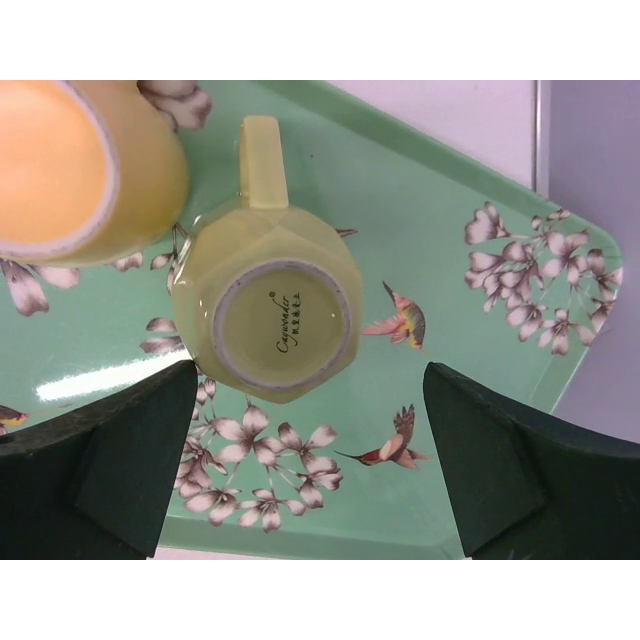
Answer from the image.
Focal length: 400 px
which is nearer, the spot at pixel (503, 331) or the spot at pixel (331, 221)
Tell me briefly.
Closer: the spot at pixel (331, 221)
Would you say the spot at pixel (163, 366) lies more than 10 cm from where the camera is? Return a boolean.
True
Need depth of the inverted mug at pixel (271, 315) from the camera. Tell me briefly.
It's roughly 13.1 cm from the lens.
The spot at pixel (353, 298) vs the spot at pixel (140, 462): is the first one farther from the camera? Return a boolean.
True
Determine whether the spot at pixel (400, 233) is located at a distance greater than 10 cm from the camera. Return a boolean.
True
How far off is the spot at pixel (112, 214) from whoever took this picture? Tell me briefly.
It's 12.0 cm away.
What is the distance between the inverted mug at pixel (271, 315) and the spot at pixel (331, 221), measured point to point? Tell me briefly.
roughly 12.5 cm
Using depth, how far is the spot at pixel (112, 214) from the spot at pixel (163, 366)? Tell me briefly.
Roughly 14.1 cm.
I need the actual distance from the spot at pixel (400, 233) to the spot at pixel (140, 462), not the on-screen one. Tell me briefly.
Somewhere around 20.2 cm.
